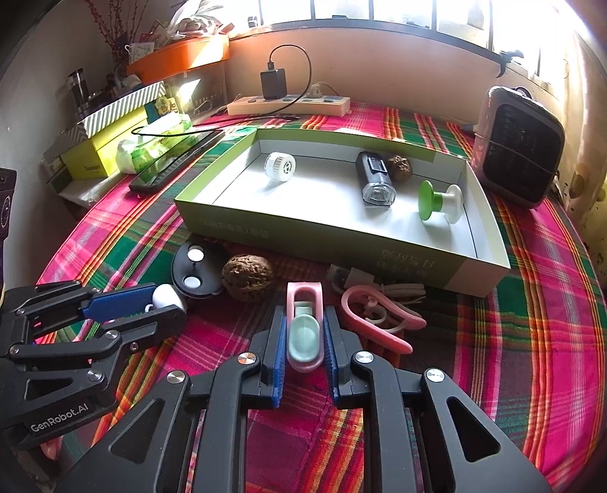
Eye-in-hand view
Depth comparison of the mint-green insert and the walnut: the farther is the walnut.
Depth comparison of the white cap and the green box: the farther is the white cap.
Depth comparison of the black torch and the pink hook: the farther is the black torch.
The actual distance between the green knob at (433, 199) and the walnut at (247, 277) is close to 143 millimetres.
